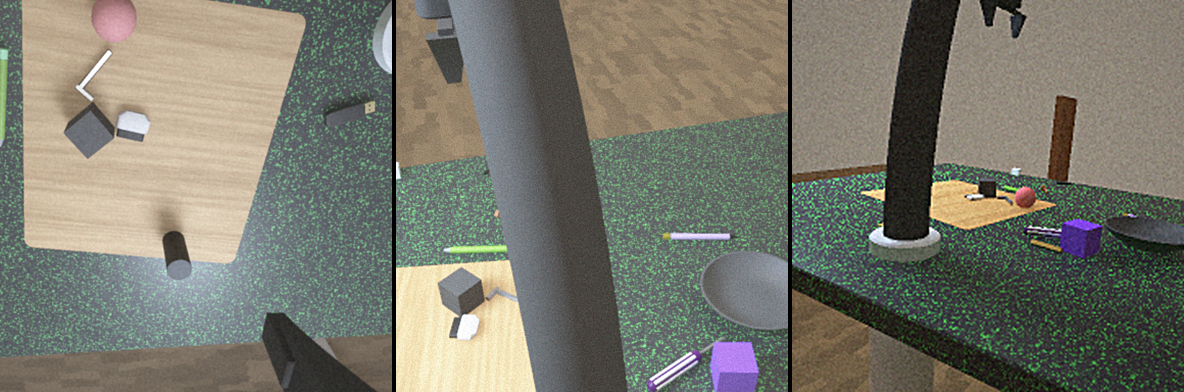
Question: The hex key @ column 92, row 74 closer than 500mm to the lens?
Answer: Yes

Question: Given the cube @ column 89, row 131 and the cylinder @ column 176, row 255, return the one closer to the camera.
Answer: Pretty sure it's the cube.

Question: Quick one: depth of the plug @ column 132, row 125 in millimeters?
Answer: The plug @ column 132, row 125 sits about 419mm away.

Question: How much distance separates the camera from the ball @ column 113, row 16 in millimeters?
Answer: Around 336mm.

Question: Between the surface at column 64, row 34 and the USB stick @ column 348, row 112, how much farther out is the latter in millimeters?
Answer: Close to 84mm.

